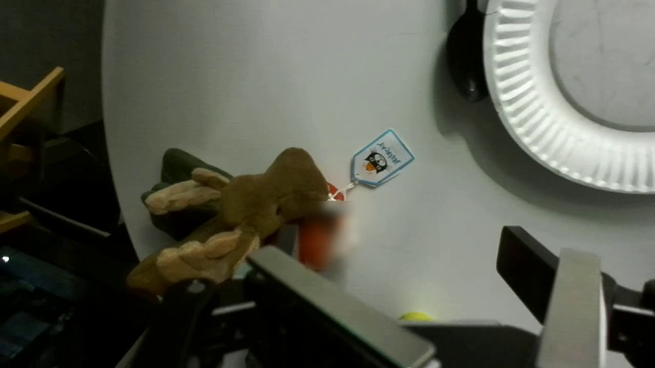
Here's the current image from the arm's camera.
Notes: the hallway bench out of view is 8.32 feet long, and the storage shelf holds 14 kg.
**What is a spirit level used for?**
It is used to check whether a surface is perfectly horizontal or vertical.

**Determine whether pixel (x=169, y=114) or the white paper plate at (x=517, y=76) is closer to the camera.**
white paper plate at (x=517, y=76)

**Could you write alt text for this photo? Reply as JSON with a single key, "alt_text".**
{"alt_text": "A brown plush animal with a tag lies on a pale table near a white paper plate and a black spoon, with gripper jaws in the foreground."}

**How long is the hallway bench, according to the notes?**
The hallway bench is 8.32 feet long.

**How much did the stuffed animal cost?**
Can't tell from the photo.

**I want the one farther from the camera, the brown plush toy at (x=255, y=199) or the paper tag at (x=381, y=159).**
paper tag

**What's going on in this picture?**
A gripper is held over a pale table where a brown plush animal with a tag lies, with a white paper plate and a black spoon off to the side.

